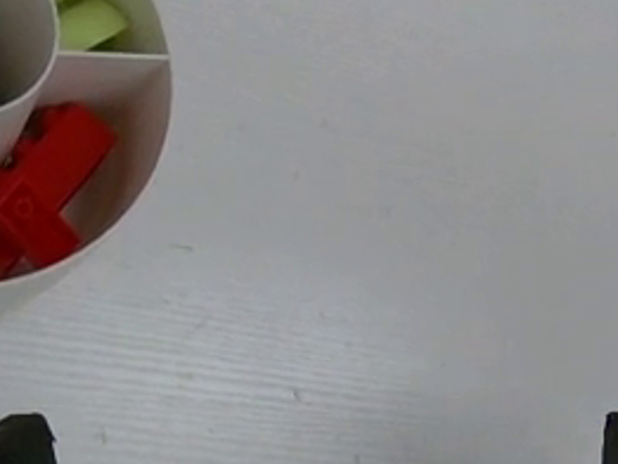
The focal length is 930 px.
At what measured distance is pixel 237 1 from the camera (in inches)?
17.74

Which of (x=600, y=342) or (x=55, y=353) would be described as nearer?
(x=55, y=353)

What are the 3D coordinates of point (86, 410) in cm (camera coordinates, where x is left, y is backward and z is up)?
(8.8, -36.7, -7.1)

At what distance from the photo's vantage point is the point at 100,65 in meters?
0.311

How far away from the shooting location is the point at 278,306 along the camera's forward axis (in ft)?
1.369

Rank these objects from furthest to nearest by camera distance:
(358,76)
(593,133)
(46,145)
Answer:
(593,133) > (358,76) > (46,145)

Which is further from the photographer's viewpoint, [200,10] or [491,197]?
[491,197]

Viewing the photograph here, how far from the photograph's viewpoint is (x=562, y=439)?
471 millimetres

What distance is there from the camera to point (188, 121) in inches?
16.61

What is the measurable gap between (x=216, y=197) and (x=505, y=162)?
0.170 m

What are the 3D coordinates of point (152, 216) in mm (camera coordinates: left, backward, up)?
(66, -402, 6)

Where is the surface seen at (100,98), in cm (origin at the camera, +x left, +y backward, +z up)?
(7.2, -33.1, 4.6)

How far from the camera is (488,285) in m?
0.474

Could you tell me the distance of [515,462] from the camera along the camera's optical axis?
0.453 metres

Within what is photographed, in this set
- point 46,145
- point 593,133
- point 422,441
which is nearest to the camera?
point 46,145

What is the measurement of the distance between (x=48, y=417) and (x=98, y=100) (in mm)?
124

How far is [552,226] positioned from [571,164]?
42mm

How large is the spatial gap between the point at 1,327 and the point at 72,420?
45 mm

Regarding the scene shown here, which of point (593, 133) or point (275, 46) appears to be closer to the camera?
point (275, 46)

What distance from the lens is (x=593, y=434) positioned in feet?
1.578

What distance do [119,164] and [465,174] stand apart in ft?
0.703

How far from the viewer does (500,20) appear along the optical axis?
0.527 m

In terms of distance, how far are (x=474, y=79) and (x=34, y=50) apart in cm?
27.8
